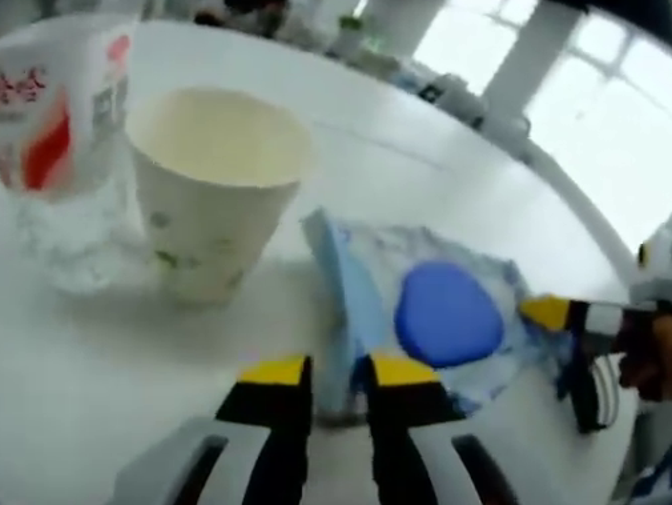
The distance from the camera to pixel (369,193) is 26.2 centimeters.
Of the two, pixel (273,351) and pixel (169,239), the farther is pixel (273,351).
Subtracting the depth of pixel (137,124) from that of pixel (429,137) gives 46.9 centimeters.
Looking through the camera, pixel (512,168) is about 93.3 centimeters away.
A string stretched from pixel (429,137) to pixel (137,124) would measure 57.3 centimeters.
Straight-line distance, pixel (518,425) to pixel (169,239): 24.3 centimeters.
